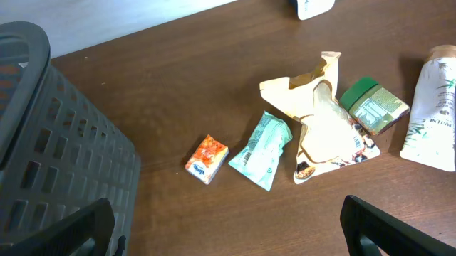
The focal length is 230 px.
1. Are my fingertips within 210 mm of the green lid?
No
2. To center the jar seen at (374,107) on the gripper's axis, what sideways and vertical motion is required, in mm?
229 right / 56 down
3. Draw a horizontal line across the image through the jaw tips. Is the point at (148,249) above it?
No
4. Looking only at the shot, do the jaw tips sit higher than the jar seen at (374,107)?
No
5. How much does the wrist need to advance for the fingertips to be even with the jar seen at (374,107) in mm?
269
